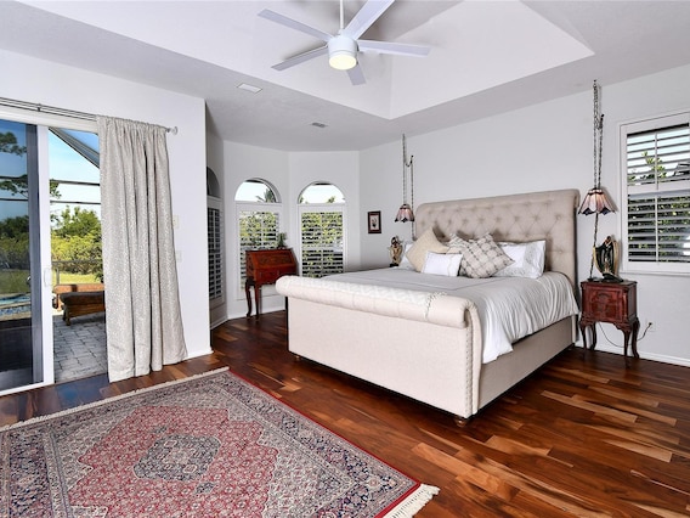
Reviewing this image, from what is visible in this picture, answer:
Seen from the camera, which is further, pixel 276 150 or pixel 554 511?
pixel 276 150

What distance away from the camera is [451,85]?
413cm

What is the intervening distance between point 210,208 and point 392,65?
3071 mm

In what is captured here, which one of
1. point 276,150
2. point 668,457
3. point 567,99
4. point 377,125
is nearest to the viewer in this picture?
point 668,457

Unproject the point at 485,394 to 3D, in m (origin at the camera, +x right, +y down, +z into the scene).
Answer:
(0.94, 0.91, 2.55)

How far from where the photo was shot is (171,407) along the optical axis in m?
2.73

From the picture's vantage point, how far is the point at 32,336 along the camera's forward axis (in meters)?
3.12

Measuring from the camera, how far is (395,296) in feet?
8.82

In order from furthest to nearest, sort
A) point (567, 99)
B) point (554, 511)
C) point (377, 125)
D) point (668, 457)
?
point (377, 125)
point (567, 99)
point (668, 457)
point (554, 511)

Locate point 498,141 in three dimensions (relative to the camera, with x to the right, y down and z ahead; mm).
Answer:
(1909, -1463, 4742)

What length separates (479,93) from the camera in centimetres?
398

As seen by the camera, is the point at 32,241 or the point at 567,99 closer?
the point at 32,241

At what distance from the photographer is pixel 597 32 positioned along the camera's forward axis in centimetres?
297

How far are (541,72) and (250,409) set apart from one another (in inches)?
152

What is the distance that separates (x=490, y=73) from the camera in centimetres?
381

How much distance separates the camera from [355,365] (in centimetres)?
313

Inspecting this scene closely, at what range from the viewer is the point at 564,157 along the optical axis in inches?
167

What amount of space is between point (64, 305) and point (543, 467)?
4.16m

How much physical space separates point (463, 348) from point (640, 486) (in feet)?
3.37

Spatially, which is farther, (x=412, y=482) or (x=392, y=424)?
(x=392, y=424)

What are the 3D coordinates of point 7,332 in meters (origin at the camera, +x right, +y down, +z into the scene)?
(-2.84, 0.62, 3.02)

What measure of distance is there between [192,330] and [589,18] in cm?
441

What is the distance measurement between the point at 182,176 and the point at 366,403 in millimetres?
2877
